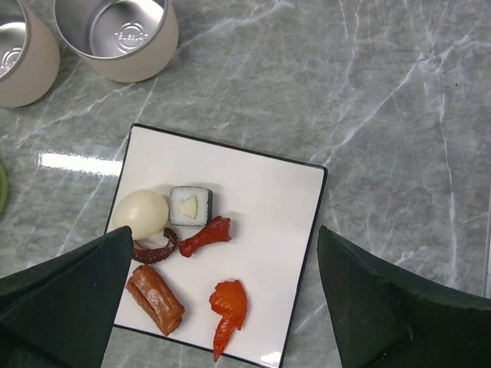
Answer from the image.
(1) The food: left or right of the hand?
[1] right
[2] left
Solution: 2
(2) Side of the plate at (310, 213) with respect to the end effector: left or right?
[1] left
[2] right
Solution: 2
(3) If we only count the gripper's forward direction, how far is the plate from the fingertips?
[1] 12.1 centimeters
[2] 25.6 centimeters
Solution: 1
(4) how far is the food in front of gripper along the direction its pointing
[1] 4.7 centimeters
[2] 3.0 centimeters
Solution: 1
